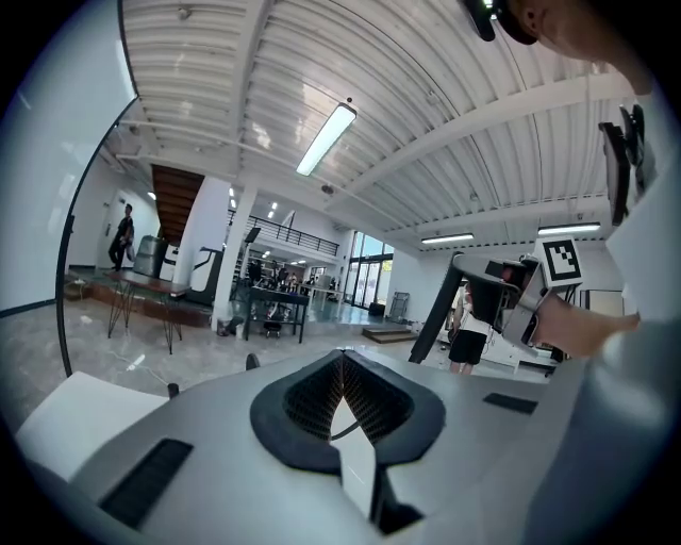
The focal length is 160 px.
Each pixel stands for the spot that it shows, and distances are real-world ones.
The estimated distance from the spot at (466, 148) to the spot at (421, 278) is 4.24 meters.
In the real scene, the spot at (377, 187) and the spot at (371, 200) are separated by 0.43 meters, point to point.
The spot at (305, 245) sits 5.36 meters from the camera.
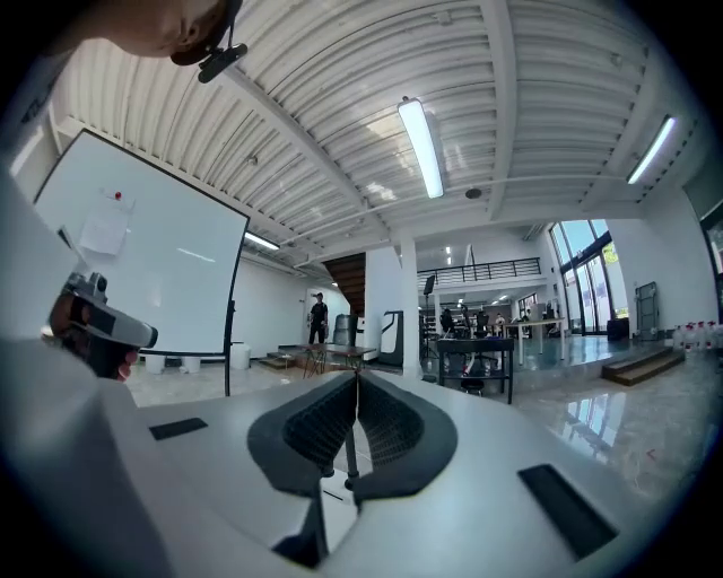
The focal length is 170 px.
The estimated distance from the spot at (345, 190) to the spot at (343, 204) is 0.58 meters.
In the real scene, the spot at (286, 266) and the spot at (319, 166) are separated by 3.41 meters, point to point.
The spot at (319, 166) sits 1.65 meters from the camera.
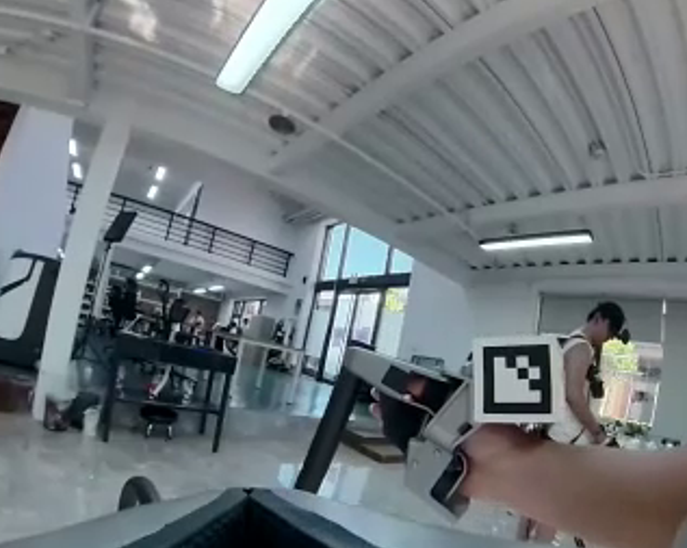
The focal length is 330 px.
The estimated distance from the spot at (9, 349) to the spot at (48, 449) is 1.19 meters.
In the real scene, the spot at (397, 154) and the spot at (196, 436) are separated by 3.21 meters, point to point.
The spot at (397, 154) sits 3.08 meters from the camera.
